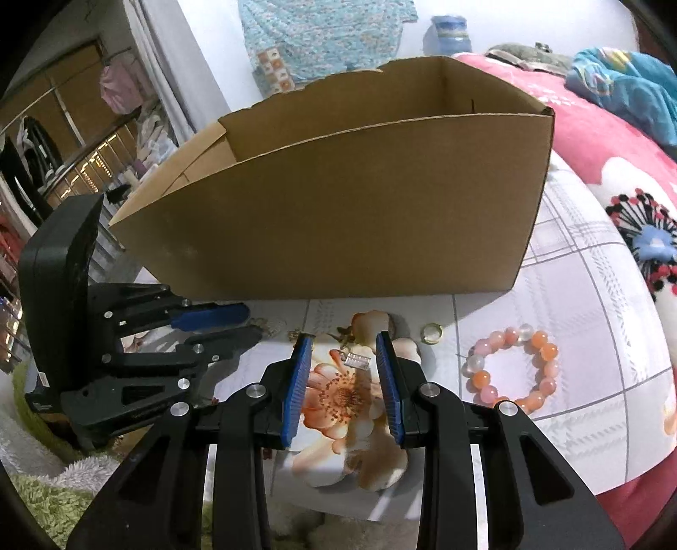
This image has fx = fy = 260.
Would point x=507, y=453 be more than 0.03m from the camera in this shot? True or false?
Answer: true
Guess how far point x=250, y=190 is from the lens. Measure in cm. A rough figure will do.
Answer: approximately 10cm
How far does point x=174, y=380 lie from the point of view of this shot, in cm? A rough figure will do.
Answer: approximately 11cm
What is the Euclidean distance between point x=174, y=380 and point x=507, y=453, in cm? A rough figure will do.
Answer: approximately 15cm
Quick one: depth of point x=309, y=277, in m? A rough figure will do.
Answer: approximately 0.16m
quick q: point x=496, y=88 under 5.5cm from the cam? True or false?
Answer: false
